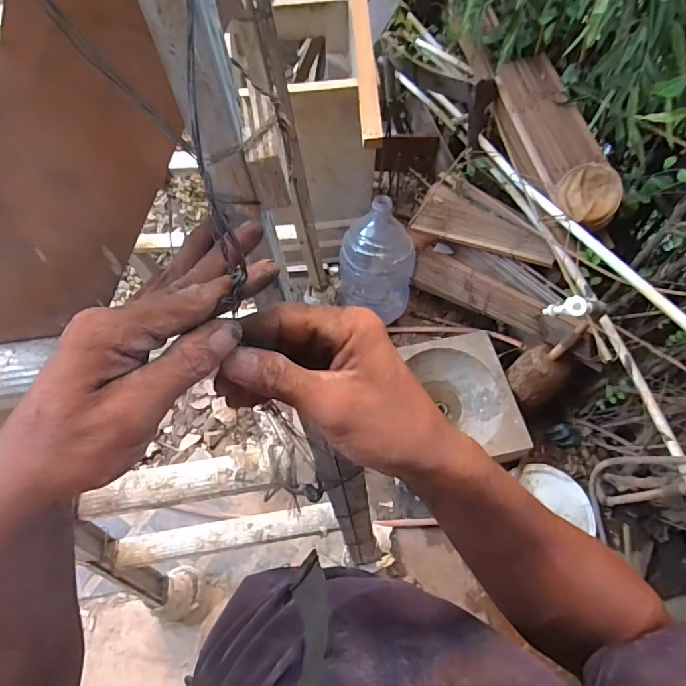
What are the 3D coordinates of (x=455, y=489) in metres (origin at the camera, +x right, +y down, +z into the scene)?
(0.065, 0.085, 0.266)

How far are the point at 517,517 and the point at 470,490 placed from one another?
1.73 inches

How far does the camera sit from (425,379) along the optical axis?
1.531 metres

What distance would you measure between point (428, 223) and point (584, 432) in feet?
2.891

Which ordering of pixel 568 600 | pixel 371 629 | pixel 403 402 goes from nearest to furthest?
pixel 403 402 < pixel 568 600 < pixel 371 629

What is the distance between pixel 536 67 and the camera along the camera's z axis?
1306 mm

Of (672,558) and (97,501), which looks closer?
(97,501)

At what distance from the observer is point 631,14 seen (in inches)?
38.53

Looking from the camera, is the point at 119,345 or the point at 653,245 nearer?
the point at 119,345

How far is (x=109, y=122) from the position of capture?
0.910ft

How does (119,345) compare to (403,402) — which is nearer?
(119,345)

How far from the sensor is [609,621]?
0.976ft

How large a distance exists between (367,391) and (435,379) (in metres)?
1.330

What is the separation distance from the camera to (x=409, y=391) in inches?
10.06

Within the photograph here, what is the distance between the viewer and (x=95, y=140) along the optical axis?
0.283 metres

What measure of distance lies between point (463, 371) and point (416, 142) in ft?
3.474

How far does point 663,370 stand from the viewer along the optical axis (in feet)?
4.104

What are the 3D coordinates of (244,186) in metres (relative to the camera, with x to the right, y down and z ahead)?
(-0.056, -0.089, 0.262)

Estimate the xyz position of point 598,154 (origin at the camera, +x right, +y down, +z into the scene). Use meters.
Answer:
(0.653, -0.481, 1.183)

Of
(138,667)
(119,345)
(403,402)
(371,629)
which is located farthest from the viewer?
(138,667)

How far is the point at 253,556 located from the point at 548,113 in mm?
1484

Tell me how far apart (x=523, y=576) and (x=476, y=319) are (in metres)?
1.517

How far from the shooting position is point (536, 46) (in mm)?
1317
